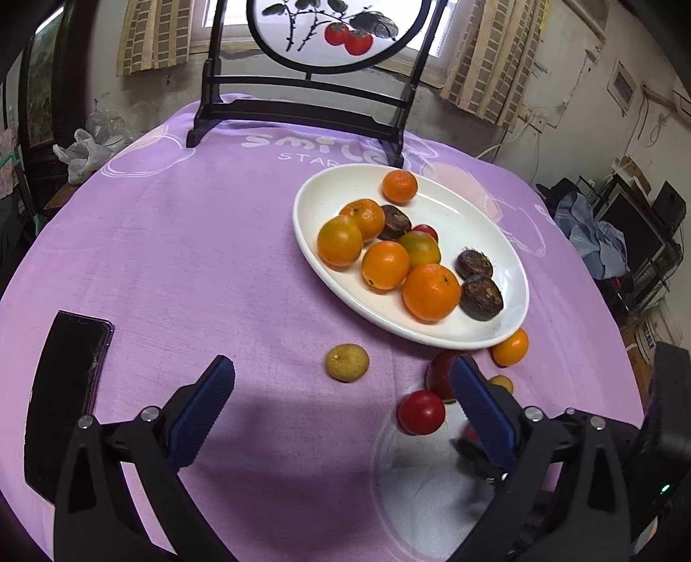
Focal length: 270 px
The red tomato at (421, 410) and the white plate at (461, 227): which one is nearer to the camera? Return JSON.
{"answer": "red tomato"}
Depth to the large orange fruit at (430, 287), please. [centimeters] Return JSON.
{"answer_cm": 18}
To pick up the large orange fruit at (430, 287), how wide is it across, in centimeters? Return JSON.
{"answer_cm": 4}
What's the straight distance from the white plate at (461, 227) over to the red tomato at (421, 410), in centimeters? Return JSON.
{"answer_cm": 25}
